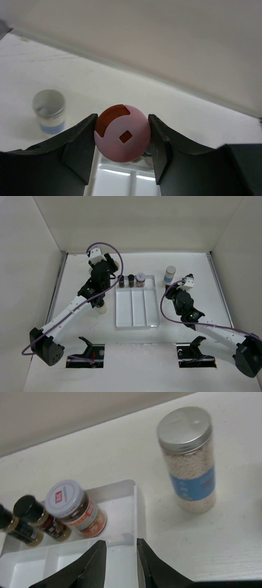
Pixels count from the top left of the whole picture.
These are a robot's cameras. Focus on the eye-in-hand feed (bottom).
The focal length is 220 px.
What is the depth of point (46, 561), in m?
0.365
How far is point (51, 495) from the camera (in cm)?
33.6
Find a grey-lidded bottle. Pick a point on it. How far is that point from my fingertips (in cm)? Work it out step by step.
Where the fingertips would meet: at (120, 544), depth: about 14.9 cm
Grey-lidded bottle: at (190, 458), depth: about 23.8 cm
Ahead = object depth - fingertip depth = 23.8 - 14.9 = 8.9 cm
Right of the fingertips: about 7.3 cm
Down from the fingertips: about -8.2 cm
Distance = sqrt(ahead^2 + right^2 + down^2) = sqrt(8.9^2 + 7.3^2 + (-8.2)^2) = 14.1 cm
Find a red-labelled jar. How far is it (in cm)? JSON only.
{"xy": [76, 512], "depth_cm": 32.3}
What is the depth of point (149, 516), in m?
0.370
